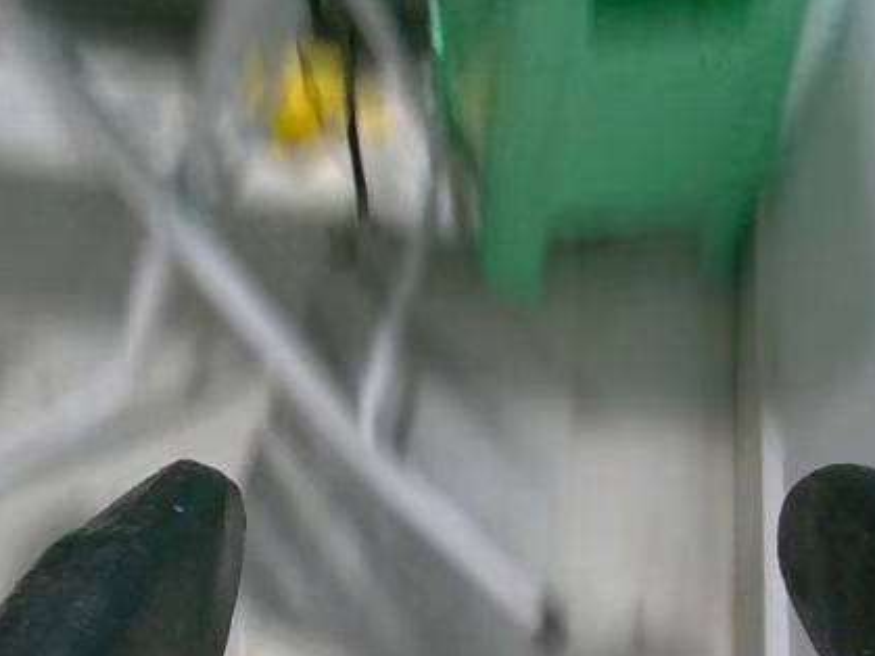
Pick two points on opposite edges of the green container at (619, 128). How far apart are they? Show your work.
Physical span ≈ 37.0 cm
Edges: (450, 128), (784, 128)
Apparent span = 784 - 450 = 334 px
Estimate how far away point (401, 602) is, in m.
0.79
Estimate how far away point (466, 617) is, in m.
0.78
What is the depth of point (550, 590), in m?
0.80
